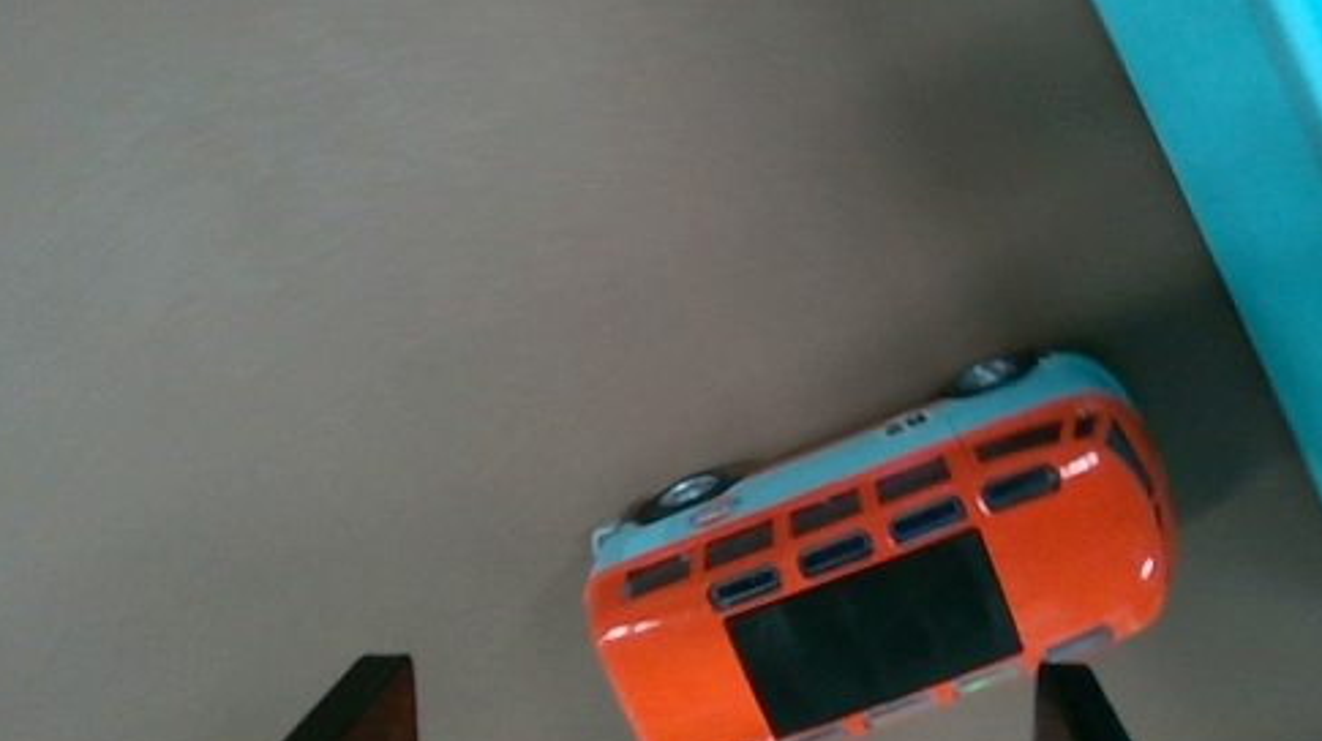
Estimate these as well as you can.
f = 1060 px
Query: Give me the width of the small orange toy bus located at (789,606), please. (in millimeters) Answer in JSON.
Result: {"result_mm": 56}
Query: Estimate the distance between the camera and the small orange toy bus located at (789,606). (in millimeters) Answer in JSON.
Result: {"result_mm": 197}
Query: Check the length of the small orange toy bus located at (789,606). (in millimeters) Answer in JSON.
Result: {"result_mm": 113}
